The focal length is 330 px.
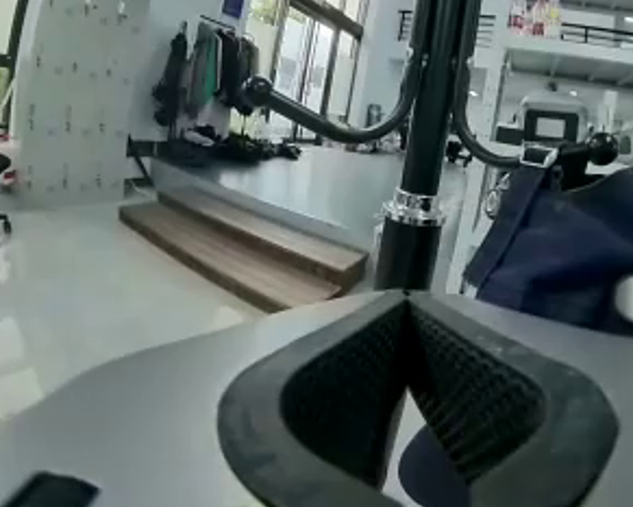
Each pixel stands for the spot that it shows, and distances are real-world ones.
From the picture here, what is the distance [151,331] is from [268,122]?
3973mm

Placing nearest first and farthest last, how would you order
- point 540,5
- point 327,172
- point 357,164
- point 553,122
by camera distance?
point 540,5 < point 553,122 < point 327,172 < point 357,164

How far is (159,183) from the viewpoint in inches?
129.55

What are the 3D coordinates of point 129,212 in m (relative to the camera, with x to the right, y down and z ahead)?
(-1.406, -0.234, 2.443)

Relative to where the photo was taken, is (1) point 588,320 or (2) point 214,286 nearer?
(1) point 588,320

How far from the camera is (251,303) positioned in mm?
1886

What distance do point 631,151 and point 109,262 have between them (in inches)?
106.87

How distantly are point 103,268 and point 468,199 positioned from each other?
1.995 m

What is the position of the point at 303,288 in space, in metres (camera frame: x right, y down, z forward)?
(-0.072, 0.192, 1.909)

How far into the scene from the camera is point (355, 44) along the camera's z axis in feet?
18.078

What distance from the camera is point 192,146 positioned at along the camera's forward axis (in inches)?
138.10

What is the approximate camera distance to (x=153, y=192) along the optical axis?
10.356 feet

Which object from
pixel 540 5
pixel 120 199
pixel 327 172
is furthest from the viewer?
pixel 327 172

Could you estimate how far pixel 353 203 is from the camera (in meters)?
2.856

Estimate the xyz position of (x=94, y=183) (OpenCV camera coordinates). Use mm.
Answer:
(-1946, -470, 2717)

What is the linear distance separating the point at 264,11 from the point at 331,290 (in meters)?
4.155

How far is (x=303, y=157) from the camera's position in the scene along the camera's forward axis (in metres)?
4.597

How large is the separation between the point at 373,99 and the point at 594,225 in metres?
6.817

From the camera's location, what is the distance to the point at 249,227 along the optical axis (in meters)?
2.341

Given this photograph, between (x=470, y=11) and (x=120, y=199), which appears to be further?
(x=120, y=199)

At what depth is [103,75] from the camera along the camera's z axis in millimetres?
2334

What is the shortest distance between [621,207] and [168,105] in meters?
3.819

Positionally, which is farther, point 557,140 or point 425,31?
point 557,140
